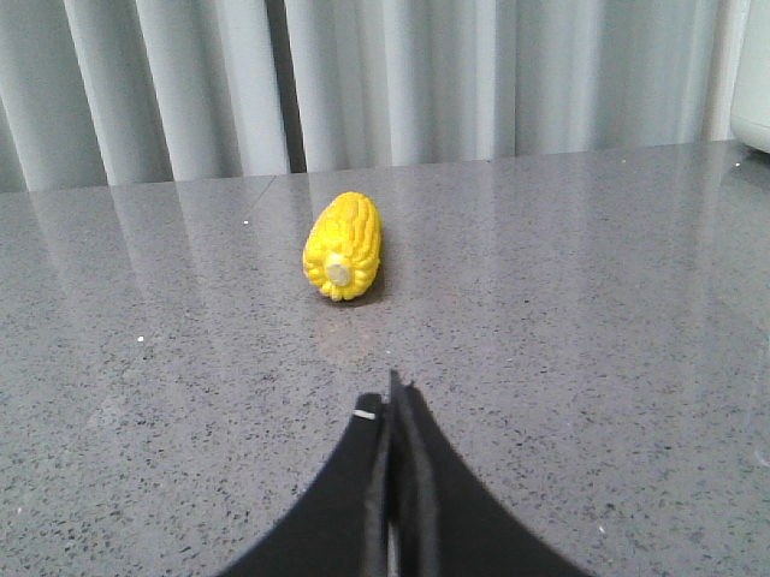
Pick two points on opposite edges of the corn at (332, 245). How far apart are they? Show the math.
True span ≈ 5.1 cm
Edges: (306, 245), (379, 245)
Span in the image = 379 − 306 = 73 px
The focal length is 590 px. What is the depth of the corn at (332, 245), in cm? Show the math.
Depth = focal length × true span / span in the image = 590 × 5.1 / 73 = 41.2 cm
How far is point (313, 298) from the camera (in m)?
0.407
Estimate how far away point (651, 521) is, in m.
0.212
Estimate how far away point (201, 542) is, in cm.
21.9
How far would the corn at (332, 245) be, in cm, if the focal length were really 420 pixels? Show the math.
Depth = focal length × true span / span in the image = 420 × 5.1 / 73 = 29.3 cm
